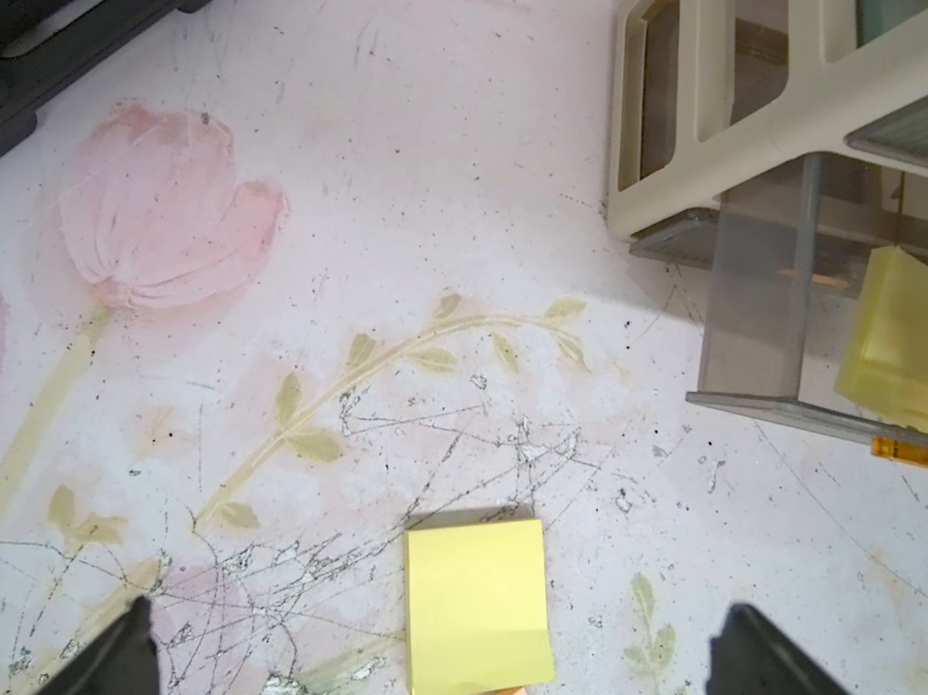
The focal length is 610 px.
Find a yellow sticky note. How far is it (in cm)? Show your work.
Location: (477, 568)
Edges: (408, 617), (546, 604)
Span in pixels = √((546 − 408)² + (617 − 604)²) = 139 px
Real span ≈ 7.6 cm
Distance from the camera = focal length × real span / span in pixels = 610 × 7.6 / 139 = 33.4 cm
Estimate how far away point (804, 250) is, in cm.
24.3
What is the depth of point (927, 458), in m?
0.261
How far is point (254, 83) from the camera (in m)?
0.348
